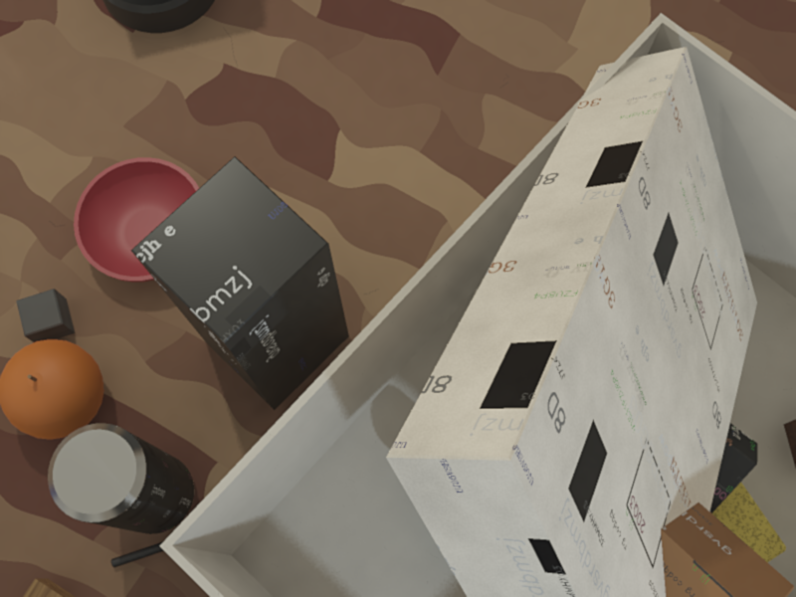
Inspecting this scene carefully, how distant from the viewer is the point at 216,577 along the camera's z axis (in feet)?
1.623

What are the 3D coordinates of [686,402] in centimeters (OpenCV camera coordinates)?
(14.7, 5.3, 49.0)

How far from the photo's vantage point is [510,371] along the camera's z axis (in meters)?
0.365

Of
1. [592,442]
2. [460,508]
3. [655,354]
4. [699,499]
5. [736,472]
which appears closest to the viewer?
[460,508]

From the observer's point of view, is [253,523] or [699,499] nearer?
[699,499]

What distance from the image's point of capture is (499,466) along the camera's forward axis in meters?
0.332

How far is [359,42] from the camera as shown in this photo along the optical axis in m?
0.740

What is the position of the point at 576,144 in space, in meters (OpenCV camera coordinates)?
(0.092, -0.079, 0.495)

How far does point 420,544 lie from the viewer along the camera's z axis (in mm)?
630

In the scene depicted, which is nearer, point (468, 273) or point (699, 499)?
point (699, 499)

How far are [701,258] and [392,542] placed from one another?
270 millimetres

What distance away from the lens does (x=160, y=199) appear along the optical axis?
0.699 metres

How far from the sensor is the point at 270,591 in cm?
62.2

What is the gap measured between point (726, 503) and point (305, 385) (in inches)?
11.22

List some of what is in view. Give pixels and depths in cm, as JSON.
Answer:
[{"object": "block", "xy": [45, 316], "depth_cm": 65.1}, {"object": "can", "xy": [119, 481], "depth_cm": 51.3}]

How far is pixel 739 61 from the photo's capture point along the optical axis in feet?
2.408

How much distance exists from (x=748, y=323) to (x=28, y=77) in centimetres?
55.2

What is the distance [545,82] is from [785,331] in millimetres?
253
